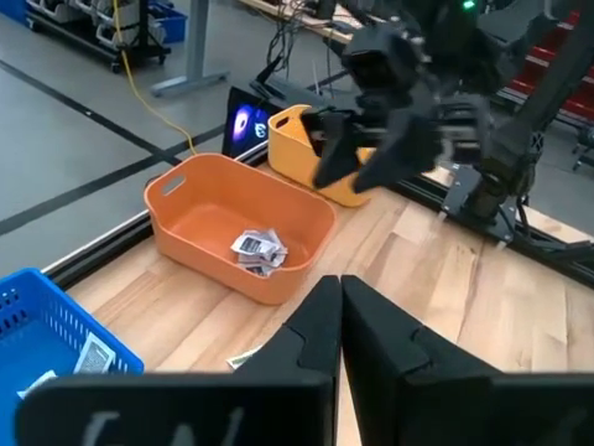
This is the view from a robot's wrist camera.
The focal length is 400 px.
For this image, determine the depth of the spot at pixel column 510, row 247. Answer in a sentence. Along the camera's viewing axis, the spot at pixel column 510, row 247 is 66.8cm out.
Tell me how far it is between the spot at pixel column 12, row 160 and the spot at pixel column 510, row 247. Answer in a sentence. The estimated distance from the spot at pixel column 510, row 247 to the spot at pixel column 12, row 160 is 204.2cm.
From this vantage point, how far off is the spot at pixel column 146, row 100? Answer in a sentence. Measured from the camera, the spot at pixel column 146, row 100 is 255.7cm away.
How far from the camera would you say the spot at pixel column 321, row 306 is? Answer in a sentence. The camera's distance to the spot at pixel column 321, row 306 comes out to 8.3cm.
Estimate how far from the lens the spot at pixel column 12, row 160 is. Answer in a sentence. The camera's distance to the spot at pixel column 12, row 160 comes out to 182.8cm.
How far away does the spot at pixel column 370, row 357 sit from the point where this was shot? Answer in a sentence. The depth at the spot at pixel column 370, row 357 is 7.4cm.
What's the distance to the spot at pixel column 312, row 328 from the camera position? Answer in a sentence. Along the camera's viewing axis, the spot at pixel column 312, row 328 is 7.2cm out.
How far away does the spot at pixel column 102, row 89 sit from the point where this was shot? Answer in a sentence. The distance between the lens and the spot at pixel column 102, row 89 is 252.8cm.
